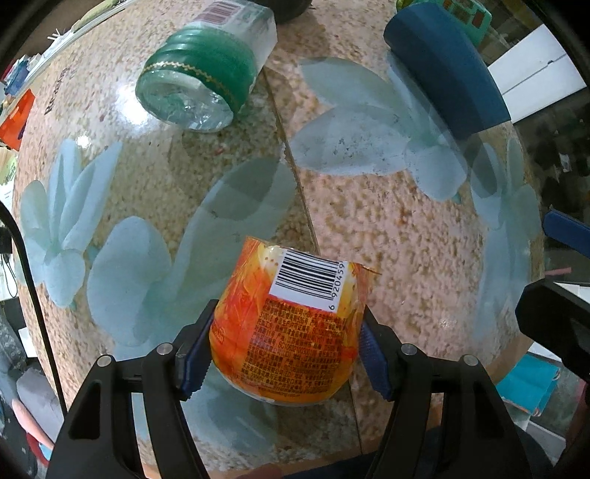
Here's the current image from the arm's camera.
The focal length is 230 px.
Question: Give me the range from the camera to the orange cup at 291,325. In inches, please.
Answer: 2.7

Question: Give me the range from the camera to point 269,391. In inches, please.
Answer: 2.5

Question: Give me the range from the camera to point 208,152. In inches, please.
Answer: 5.1

